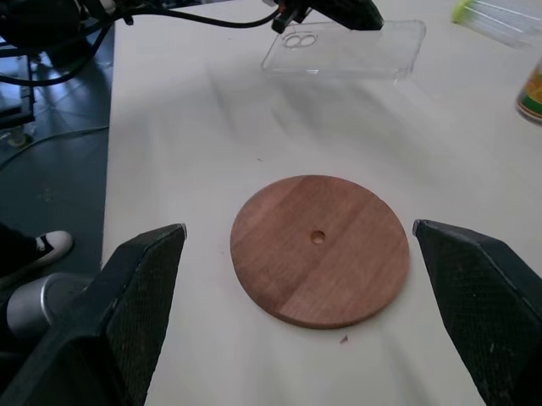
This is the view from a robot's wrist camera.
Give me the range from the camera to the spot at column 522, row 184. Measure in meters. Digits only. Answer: 0.316
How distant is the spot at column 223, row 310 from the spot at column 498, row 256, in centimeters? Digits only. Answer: 20.0
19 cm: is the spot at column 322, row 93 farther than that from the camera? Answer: Yes.
